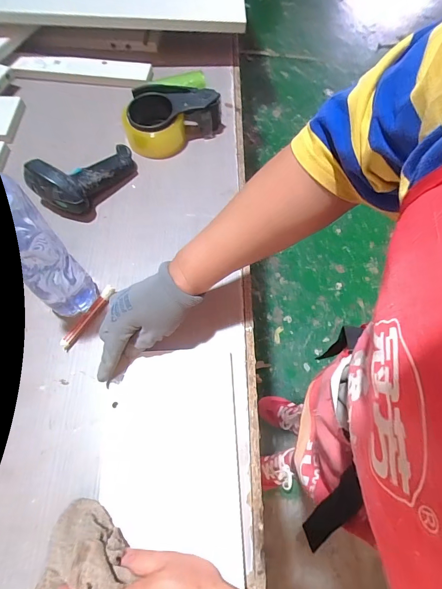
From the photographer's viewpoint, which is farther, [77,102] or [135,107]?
[77,102]

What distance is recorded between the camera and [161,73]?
65.3 cm

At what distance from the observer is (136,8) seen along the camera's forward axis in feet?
4.238

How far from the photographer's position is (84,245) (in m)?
0.498

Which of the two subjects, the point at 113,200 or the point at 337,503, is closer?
the point at 337,503

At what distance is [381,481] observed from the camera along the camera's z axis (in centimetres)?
18.8

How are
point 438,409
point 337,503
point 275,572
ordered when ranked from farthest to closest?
point 275,572
point 337,503
point 438,409

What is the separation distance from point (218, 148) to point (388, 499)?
554 mm

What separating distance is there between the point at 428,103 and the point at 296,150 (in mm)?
109

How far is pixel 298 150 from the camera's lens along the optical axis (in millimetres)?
291

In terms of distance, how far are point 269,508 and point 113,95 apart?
1.186 metres

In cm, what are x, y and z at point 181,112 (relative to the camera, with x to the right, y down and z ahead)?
(-6.5, -30.0, 54.6)

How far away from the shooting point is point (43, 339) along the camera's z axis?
43.5cm

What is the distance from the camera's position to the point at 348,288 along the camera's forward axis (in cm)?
138.4

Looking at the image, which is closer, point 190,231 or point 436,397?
point 436,397

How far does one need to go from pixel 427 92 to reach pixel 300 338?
3.719 ft

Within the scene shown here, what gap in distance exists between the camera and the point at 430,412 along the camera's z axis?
157 millimetres

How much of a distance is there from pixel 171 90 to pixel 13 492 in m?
0.612

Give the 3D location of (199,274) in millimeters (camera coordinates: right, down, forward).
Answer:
(-23, -21, 347)

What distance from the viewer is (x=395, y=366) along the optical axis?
189mm

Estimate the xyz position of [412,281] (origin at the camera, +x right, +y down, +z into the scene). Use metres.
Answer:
(0.108, -0.007, 0.186)

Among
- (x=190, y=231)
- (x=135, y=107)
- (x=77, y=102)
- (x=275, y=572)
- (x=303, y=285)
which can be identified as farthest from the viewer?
(x=303, y=285)

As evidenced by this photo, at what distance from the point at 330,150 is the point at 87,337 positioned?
0.358 metres
